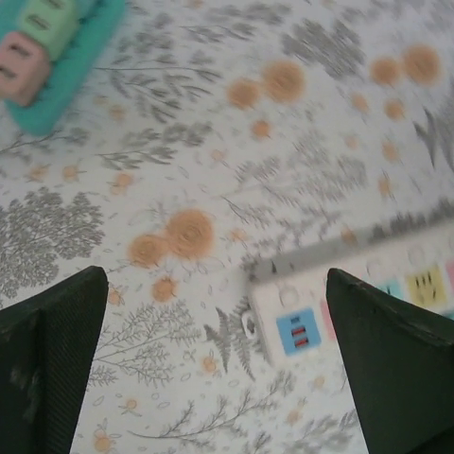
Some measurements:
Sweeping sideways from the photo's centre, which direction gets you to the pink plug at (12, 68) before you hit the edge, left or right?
Left.
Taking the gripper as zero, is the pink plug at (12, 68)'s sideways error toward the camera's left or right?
Left.
